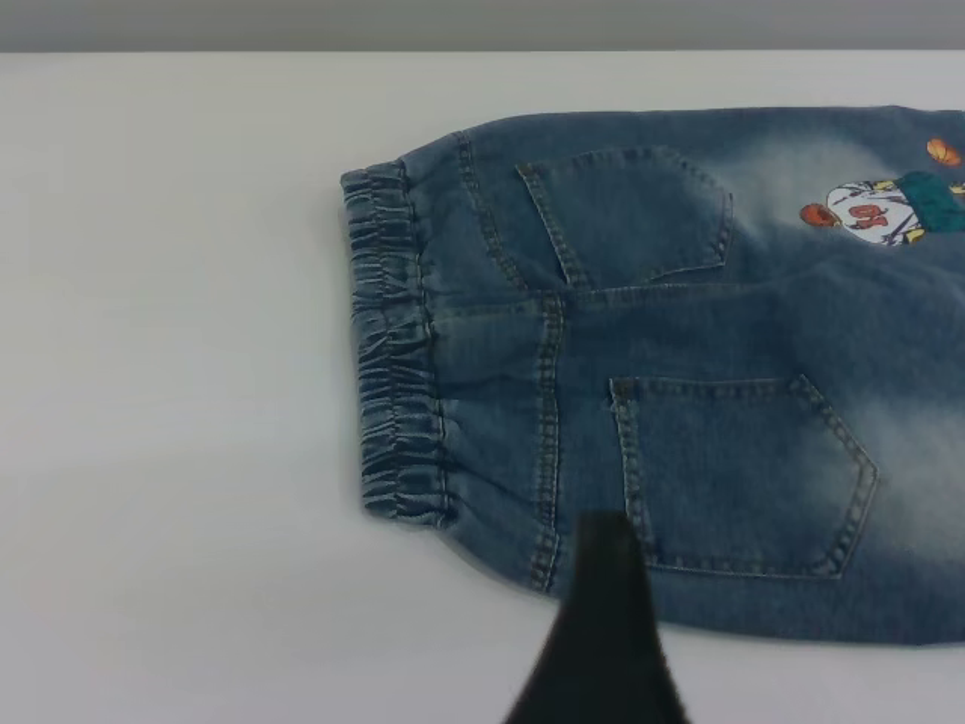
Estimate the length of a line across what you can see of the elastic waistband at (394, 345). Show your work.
Real span ≈ 4.2 cm
Opposite edges: (357, 348), (432, 342)
Span in the image = √((432 - 357)² + (348 - 342)²) = 75 px
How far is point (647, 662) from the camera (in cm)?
9.1
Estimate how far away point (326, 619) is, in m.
0.438
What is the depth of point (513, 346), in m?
0.518
